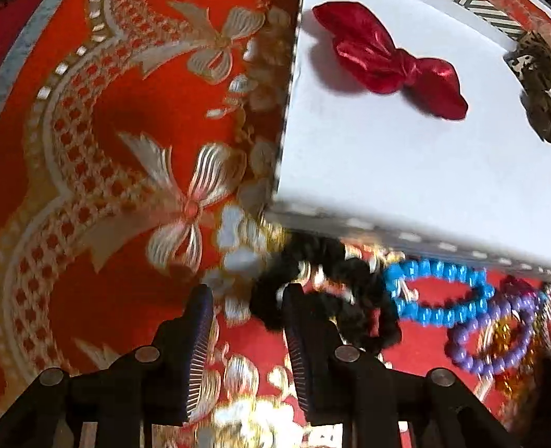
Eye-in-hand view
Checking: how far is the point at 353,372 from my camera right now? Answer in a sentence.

That's 72 mm.

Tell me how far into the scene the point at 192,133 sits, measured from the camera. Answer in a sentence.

It's 150 mm away.

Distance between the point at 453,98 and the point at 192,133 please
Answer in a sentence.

They're about 152 mm apart.

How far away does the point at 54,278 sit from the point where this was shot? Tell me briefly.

About 123 mm from the camera.

